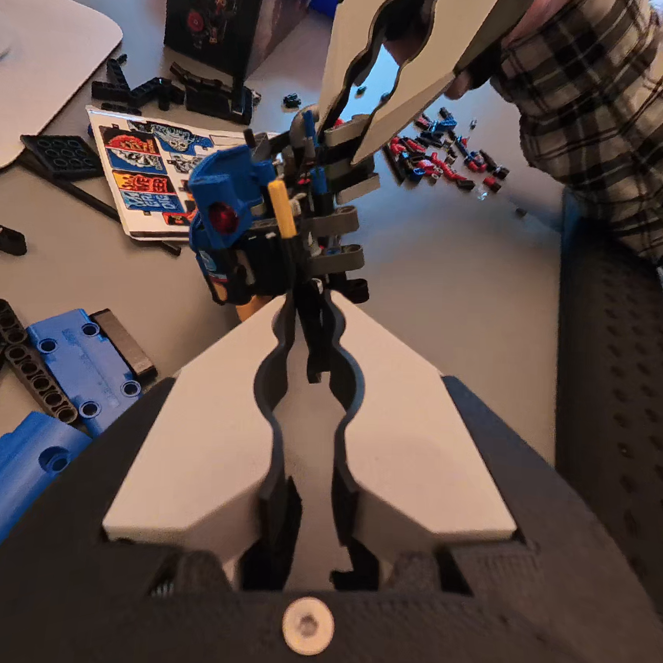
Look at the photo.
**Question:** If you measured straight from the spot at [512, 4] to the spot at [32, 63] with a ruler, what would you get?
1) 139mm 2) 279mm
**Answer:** 2

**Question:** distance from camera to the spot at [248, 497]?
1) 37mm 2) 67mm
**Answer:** 2

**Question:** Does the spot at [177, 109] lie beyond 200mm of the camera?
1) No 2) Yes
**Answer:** 2

